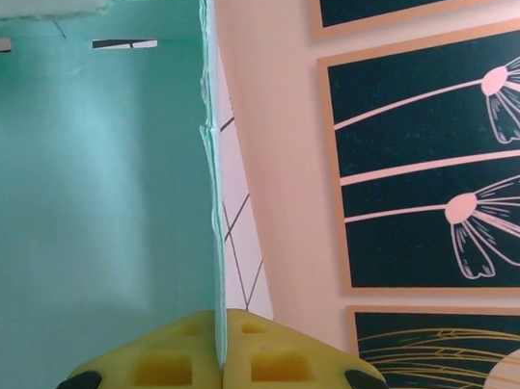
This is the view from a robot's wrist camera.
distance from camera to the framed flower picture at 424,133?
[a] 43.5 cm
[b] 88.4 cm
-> [a]
